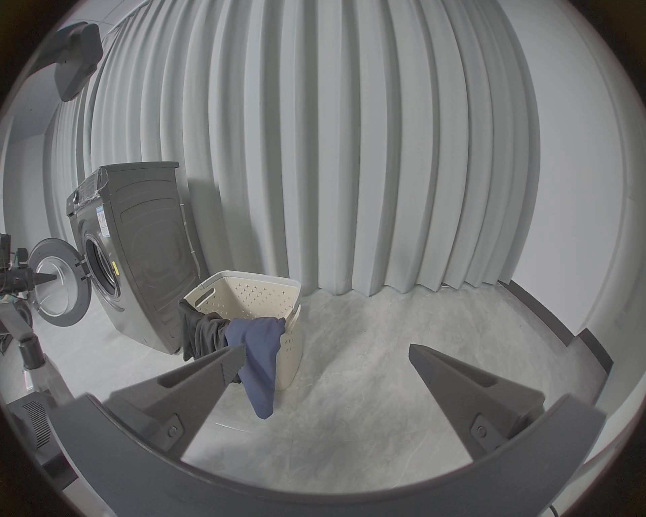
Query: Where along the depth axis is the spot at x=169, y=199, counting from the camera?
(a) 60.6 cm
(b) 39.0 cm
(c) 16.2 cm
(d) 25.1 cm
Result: a
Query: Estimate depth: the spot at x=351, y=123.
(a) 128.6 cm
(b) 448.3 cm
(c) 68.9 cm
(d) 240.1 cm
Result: c
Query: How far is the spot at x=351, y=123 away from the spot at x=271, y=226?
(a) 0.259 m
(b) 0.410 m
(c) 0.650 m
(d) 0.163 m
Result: c
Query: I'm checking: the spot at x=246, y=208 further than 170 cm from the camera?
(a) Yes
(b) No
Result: b
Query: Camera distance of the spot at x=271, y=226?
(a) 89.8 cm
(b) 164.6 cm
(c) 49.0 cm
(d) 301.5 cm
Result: a
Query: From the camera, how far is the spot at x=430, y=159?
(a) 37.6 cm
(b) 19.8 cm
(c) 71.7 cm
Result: c
